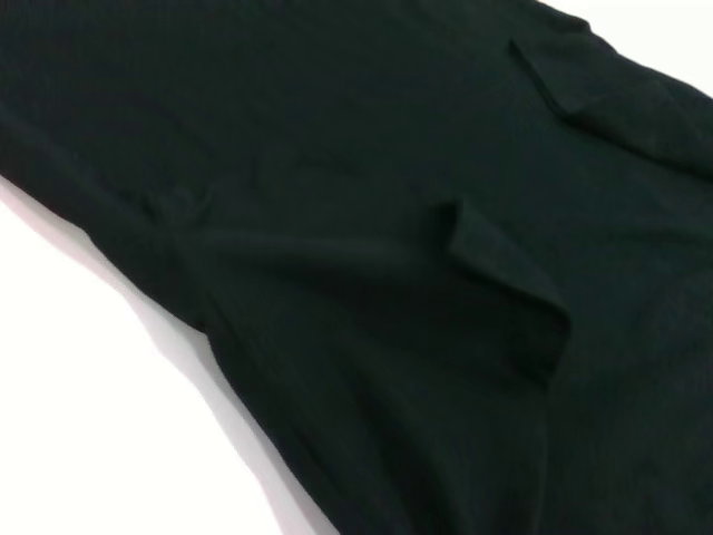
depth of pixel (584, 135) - 44cm
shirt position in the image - (391, 224)
